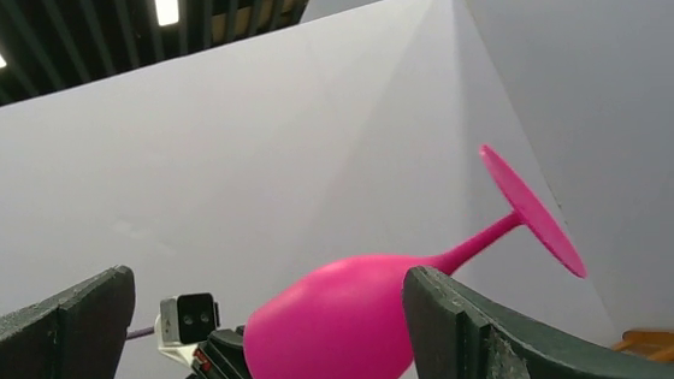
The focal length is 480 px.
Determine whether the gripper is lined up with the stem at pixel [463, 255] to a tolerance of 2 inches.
Nope.
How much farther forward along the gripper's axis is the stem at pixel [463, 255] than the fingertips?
5.3 centimeters.
